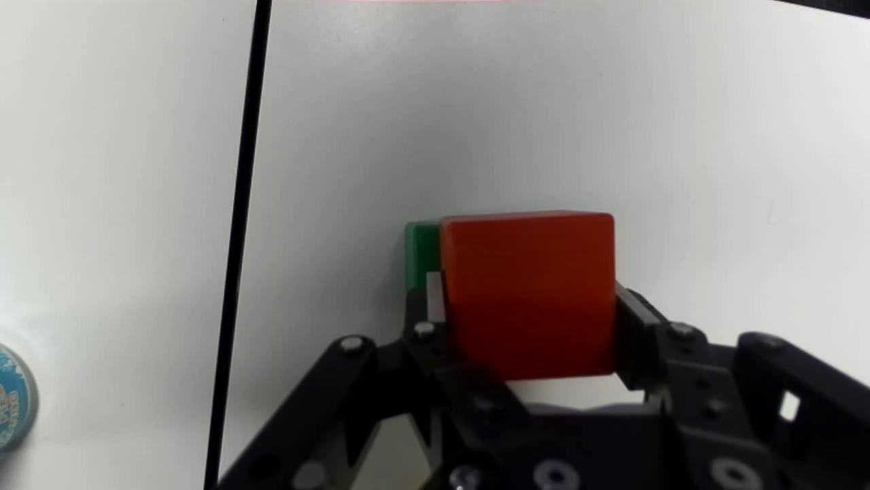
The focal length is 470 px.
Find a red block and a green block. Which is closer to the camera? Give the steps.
Red block: at (531, 272), depth ≈ 14.3 cm
Green block: at (421, 252), depth ≈ 19.6 cm
Comparison: 14.3 < 19.6
Closer: red block
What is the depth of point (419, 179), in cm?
24.3
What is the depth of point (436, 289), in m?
0.155
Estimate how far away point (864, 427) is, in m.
0.091
